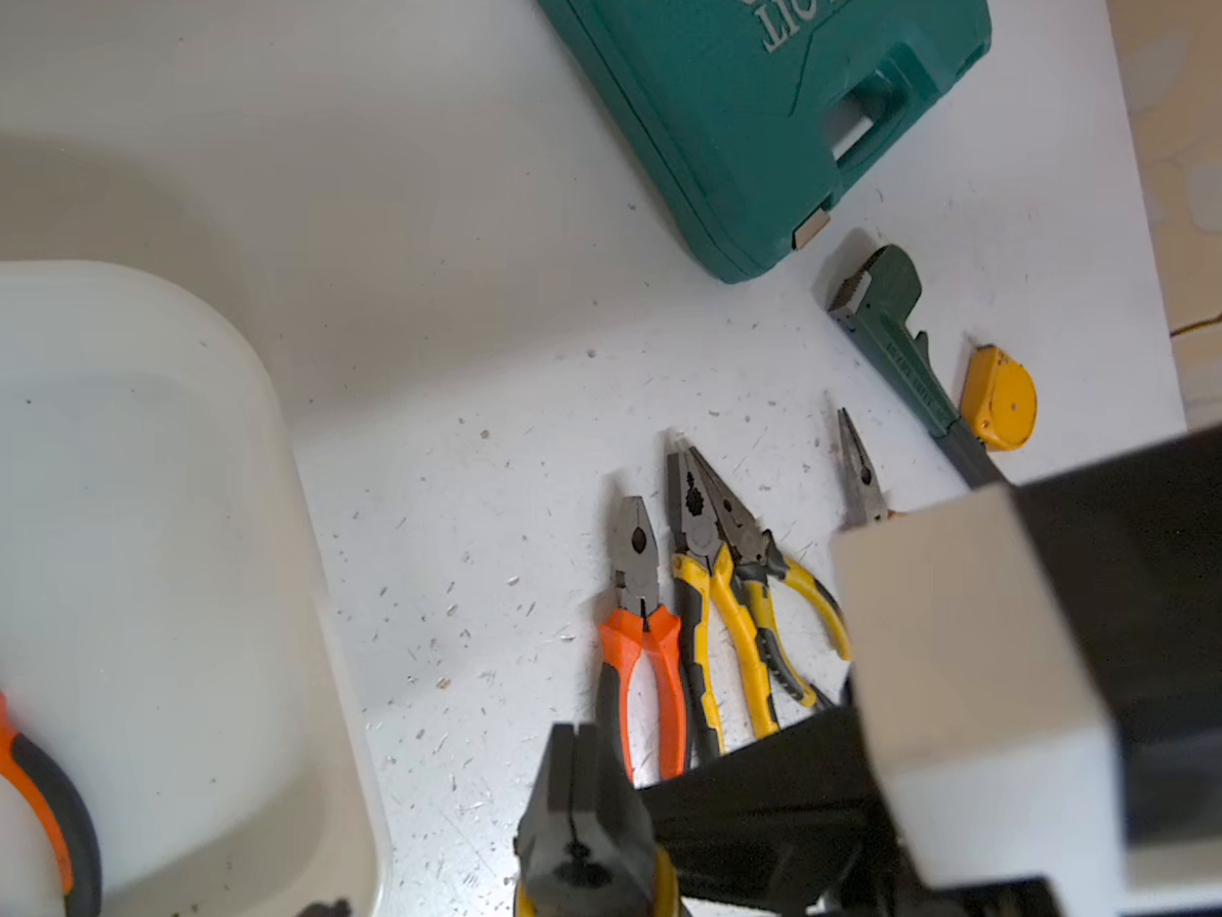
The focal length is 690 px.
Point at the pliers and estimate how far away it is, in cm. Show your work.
Location: (639, 628)
Edge pixels: (600, 640), (679, 636)
Span in the image = sqrt((679 - 600)**2 + (640 - 636)**2) = 79 px
Actual span ~ 4.1 cm
Distance from the camera = focal length * actual span / span in the image = 690 * 4.1 / 79 = 35.8 cm
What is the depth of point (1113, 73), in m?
0.57
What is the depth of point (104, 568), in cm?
26.2
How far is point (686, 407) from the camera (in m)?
0.38
